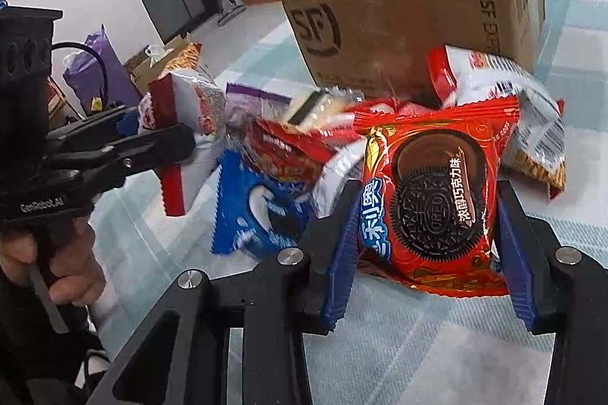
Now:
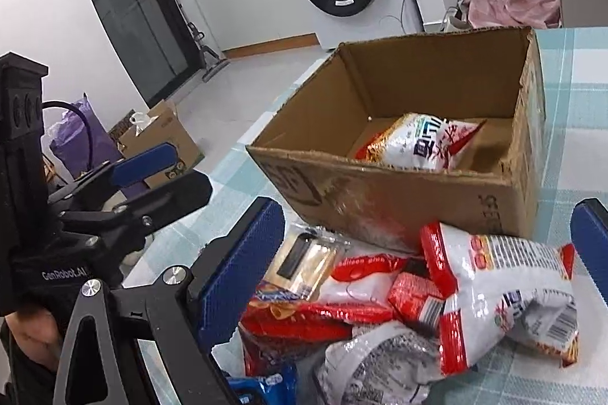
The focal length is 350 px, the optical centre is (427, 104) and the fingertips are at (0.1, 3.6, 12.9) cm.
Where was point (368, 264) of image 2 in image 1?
[376, 99]
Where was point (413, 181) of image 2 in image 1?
out of view
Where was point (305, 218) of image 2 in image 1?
[320, 79]
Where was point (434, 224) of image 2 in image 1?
[440, 47]
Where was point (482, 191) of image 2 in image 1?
out of view
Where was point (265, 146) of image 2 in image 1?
out of view
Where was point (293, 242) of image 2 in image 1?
[306, 99]
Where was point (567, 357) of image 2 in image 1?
[555, 182]
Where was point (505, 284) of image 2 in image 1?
[499, 77]
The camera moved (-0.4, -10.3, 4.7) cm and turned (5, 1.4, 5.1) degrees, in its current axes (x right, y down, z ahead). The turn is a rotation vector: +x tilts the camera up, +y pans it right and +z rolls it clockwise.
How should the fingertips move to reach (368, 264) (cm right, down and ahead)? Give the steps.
In image 1: (376, 99)
Lens distortion: too large to triangulate
Estimated depth ≈ 26.3 cm
Right of the camera ≈ -4.8 cm
Down from the camera ≈ 13.2 cm
From the fingertips = (right, down, depth) - fingertips = (-4.8, 13.2, 26.3) - (0.1, 3.6, 12.9) = (-4.9, 9.6, 13.4) cm
Between the fingers? no
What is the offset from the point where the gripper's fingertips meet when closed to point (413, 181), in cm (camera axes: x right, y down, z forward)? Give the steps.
In image 1: out of view, so can't triangulate
Estimated depth ≈ 21.3 cm
Right of the camera = (x - centre x) × depth / focal length = (413 - 427) × 21.3 / 350 = -0.9 cm
Down from the camera = (y - centre y) × depth / focal length = (181 - 104) × 21.3 / 350 = 4.7 cm
From the fingertips = (right, down, depth) - fingertips = (-0.9, 4.7, 21.3) - (0.1, 3.6, 12.9) = (-1.0, 1.1, 8.4) cm
Between the fingers? no
